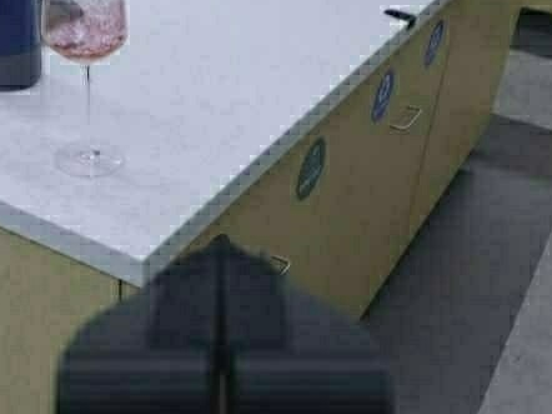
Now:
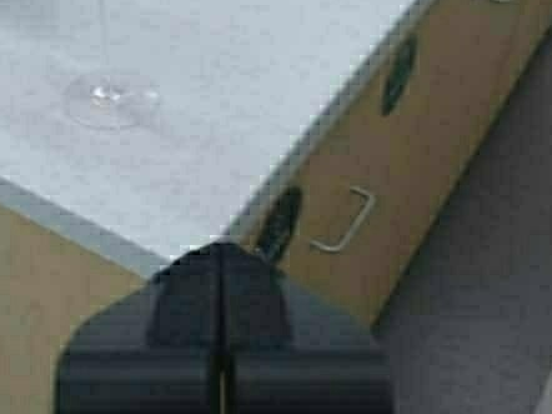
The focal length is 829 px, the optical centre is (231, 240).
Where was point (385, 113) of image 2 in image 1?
[300, 197]
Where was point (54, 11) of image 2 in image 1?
[46, 104]
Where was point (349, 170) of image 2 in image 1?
[271, 239]
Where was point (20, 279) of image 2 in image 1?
[9, 302]
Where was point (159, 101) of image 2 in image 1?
[122, 161]
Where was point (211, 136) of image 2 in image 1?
[161, 183]
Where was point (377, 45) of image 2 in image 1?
[286, 131]
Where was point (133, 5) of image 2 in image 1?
[105, 101]
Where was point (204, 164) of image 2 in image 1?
[155, 199]
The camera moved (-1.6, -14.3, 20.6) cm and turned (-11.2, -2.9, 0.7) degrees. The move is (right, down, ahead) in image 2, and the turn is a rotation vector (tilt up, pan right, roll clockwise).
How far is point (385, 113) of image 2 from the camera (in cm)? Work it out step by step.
In image 1: (300, 197)
Lens distortion: small
With the camera's turn undone = (300, 197) rotated by (11.2, 2.9, -0.7) degrees = (344, 29)
Disparity in y = 29 - 113 = -84 px
Pixels from centre = 29 - 240 = -211 px
Depth = (focal length · move down - pixels from centre · move ahead) / disparity = (829 · (-14.3) - (-211) · 20.6) / (-84) = (-11854.7 - (-4346.6)) / (-84) = -7508.1 / (-84) = 89.4 cm
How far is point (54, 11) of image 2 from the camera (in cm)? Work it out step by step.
In image 1: (46, 104)
Lens distortion: small
With the camera's turn undone = (46, 104) rotated by (11.2, 2.9, -0.7) degrees = (78, -66)
Disparity in y = -66 - 11 = -77 px
Pixels from centre = -66 - 240 = -306 px
Depth = (focal length · move down - pixels from centre · move ahead) / disparity = (829 · (-14.3) - (-306) · 20.6) / (-77) = (-11854.7 - (-6303.6)) / (-77) = -5551.1 / (-77) = 72.1 cm
